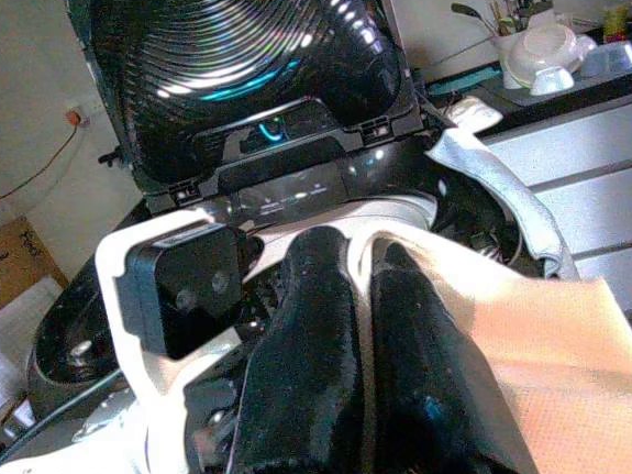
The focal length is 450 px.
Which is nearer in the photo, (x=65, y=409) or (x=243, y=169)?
(x=65, y=409)

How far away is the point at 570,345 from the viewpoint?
0.314ft

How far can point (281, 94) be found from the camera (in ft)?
2.182

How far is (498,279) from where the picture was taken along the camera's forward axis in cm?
10.6

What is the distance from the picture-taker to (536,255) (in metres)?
0.380

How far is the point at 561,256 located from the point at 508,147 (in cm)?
63.5

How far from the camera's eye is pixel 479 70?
136.6 cm

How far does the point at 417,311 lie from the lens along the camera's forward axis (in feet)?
0.226

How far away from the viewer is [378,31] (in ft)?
2.060

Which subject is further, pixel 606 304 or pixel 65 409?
pixel 65 409

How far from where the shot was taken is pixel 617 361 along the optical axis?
0.301 ft

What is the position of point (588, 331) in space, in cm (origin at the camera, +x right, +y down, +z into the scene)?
(5.9, 2.1, 9.7)

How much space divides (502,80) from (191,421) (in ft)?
4.181

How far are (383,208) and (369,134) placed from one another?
11.6 centimetres

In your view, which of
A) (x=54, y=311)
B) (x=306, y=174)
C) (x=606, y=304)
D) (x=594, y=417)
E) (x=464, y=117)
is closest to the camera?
(x=594, y=417)

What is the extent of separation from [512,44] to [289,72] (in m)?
0.793

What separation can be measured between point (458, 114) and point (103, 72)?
0.823 m

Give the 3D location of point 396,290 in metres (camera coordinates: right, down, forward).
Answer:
(0.013, 0.009, 0.075)

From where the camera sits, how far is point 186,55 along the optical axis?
0.641 metres

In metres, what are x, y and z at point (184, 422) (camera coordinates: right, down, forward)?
(-0.046, 0.065, 0.156)

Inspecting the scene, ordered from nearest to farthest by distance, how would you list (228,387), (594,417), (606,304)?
(594,417)
(606,304)
(228,387)

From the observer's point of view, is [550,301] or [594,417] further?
[550,301]

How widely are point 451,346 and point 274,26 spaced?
0.647 metres
